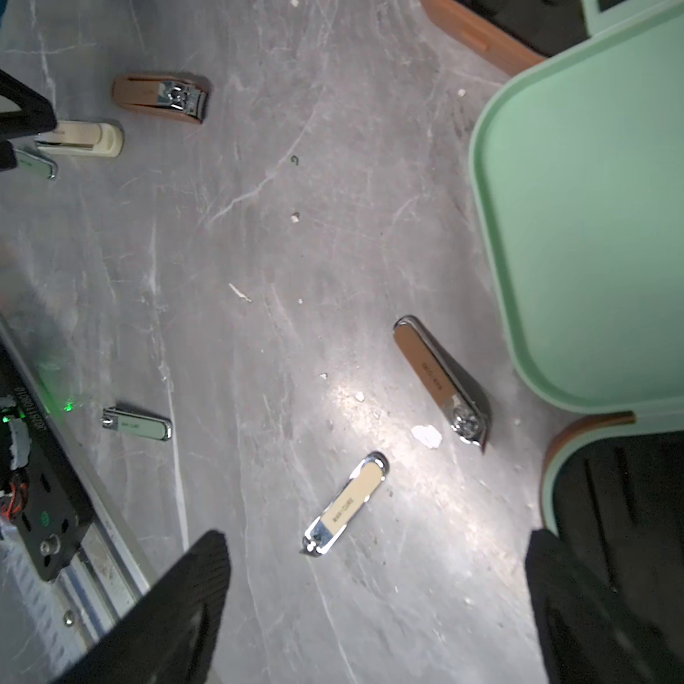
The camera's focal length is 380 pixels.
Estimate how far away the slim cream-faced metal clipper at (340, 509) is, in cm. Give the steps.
Physical size ≈ 6.0 cm
Edges: (307, 553), (384, 455)
Size in pixels = √((384 − 307)² + (553 − 455)²) = 125 px
Depth = focal length × physical size ÷ size in pixels = 380 × 6.0 ÷ 125 = 18.2 cm
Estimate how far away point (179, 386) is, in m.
0.235
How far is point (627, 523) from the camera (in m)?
0.128
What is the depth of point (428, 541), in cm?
16.7
